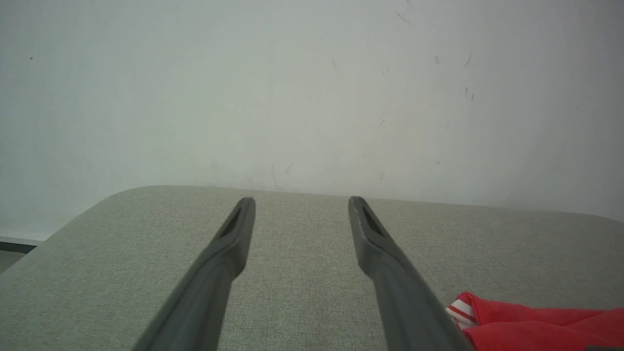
Can you see whether the spot at column 122, row 99 or the spot at column 522, row 217 is farther from the camera? The spot at column 122, row 99
How far back from the lens is the spot at column 562, row 238? 34.2 centimeters
Compare the depth of the spot at column 153, row 51 and the spot at column 448, row 191. Which is farther? The spot at column 448, row 191
